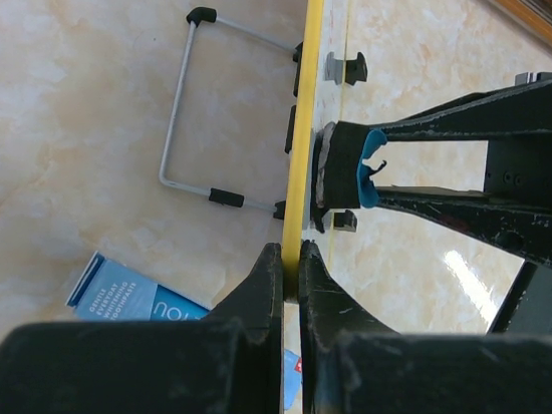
I'd like the distance from the camera to the surface at [432, 290].
A. 0.610m
B. 0.397m
B.
depth of the surface at [227, 243]
A. 1.075m
B. 0.309m
C. 0.576m
D. 2.007m
B.
How much distance separates the camera from the surface at [257, 90]?
A. 0.609m
B. 0.340m
B.
Give me the range from the camera to the surface at [380, 213].
A. 1.202m
B. 0.382m
C. 0.560m
D. 0.820m
B.
i need the depth for the surface at [127, 174]
A. 0.615m
B. 0.284m
C. 0.131m
B.
Range to the surface at [363, 266]?
A. 0.186m
B. 0.363m
B.
